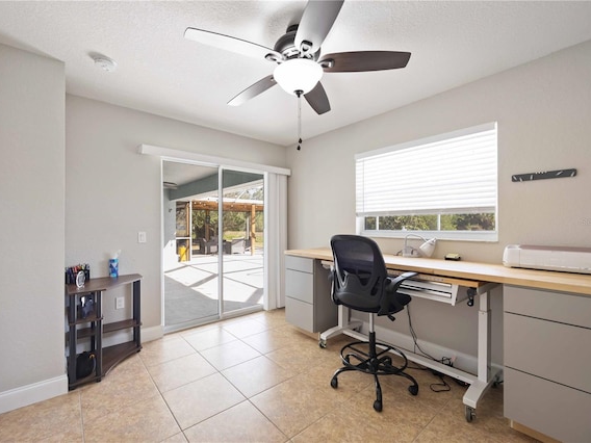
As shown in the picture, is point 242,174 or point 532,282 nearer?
point 532,282

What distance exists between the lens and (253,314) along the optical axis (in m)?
3.87

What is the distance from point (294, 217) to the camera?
4257 millimetres

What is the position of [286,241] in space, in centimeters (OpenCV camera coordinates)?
(-15, 31, 432)

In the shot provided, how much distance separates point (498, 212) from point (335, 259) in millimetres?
1381

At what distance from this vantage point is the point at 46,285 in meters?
1.96

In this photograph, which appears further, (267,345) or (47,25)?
(267,345)

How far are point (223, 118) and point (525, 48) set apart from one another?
2.72 meters

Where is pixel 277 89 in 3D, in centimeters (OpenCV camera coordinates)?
(-17, -121, 256)

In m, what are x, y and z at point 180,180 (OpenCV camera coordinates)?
(-1.41, -0.50, 3.36)

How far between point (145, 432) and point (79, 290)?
1228 mm

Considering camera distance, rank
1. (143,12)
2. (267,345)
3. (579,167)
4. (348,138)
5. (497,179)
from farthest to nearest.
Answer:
(348,138)
(267,345)
(497,179)
(579,167)
(143,12)

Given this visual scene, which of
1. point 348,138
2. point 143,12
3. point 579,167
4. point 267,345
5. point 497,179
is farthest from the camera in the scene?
point 348,138

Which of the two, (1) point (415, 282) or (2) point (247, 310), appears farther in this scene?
(2) point (247, 310)

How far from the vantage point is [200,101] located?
2762 millimetres

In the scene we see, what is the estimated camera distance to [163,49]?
1.94 metres

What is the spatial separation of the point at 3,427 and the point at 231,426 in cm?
142

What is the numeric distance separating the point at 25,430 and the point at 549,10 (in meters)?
4.01

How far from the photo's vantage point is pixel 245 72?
2.26 m

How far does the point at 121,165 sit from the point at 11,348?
1.76m

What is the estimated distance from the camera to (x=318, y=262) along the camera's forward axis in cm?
310

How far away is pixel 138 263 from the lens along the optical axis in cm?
293

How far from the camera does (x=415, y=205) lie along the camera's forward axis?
287 cm
